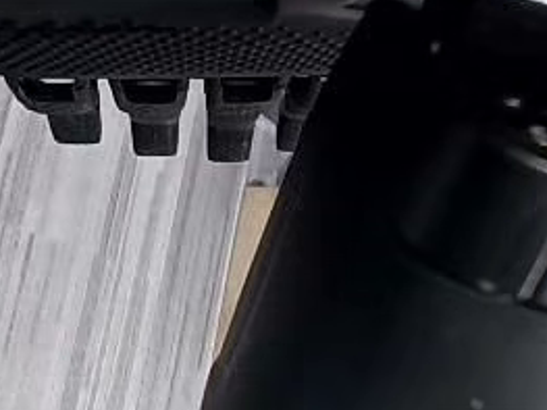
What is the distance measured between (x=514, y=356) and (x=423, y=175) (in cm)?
1.9

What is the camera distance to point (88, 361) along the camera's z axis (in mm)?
956

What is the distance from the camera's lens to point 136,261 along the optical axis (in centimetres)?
103.9

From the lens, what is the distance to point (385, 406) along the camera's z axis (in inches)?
2.47

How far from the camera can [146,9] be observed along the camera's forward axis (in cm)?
6.4

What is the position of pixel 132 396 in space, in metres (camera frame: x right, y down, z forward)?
(-0.239, 0.326, 1.052)

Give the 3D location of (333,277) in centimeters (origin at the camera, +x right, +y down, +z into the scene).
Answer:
(0.6, 0.7, 6.2)

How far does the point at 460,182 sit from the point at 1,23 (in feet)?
0.188

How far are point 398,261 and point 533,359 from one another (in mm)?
15

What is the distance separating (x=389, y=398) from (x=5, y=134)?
0.818 metres

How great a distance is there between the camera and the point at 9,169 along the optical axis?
800mm

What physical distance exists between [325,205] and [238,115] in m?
0.101

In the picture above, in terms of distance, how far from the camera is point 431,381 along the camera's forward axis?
61 millimetres

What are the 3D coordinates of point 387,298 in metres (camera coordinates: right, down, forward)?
(0.010, 0.009, 0.059)

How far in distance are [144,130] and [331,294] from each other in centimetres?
13.8

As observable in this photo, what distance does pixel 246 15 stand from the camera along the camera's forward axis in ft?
0.215

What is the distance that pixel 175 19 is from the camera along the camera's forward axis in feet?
0.219

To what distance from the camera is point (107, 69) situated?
0.313 feet
